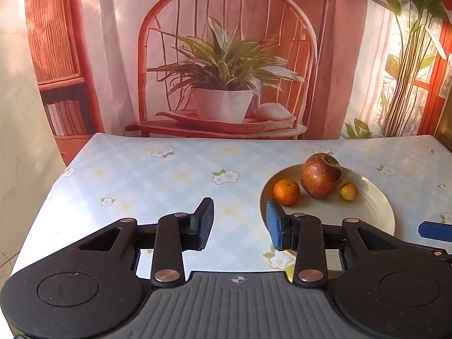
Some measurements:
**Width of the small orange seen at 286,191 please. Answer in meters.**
0.038 meters

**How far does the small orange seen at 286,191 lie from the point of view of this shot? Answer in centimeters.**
32.6 centimeters

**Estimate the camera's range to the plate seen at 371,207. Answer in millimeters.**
324 millimeters

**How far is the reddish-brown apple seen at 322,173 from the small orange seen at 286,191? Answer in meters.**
0.056 meters

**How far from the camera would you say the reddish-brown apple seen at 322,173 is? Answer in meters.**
0.322 meters

